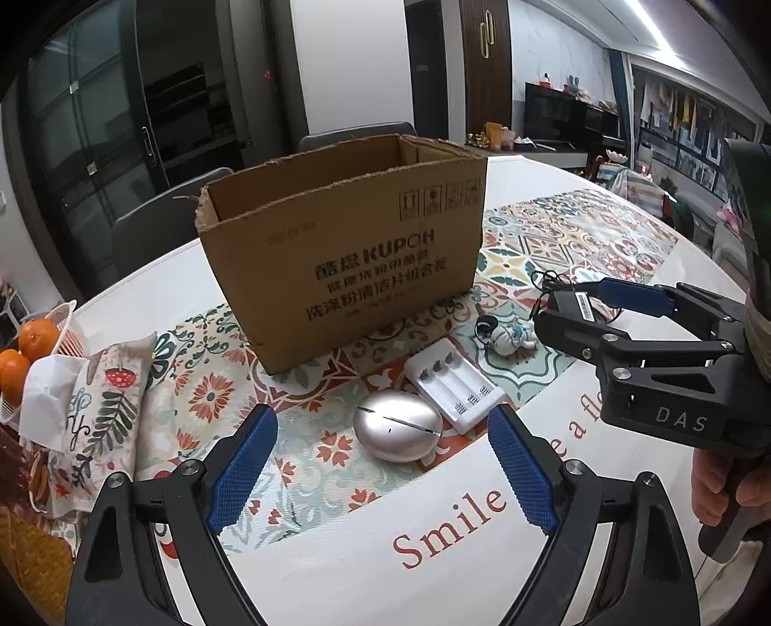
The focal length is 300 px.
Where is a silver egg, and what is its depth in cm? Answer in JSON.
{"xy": [397, 426], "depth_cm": 18.4}
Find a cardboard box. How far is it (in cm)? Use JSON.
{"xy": [330, 244], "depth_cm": 19.4}
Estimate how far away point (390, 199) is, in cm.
19.2
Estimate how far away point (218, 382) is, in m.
0.254
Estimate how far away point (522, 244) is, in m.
0.379
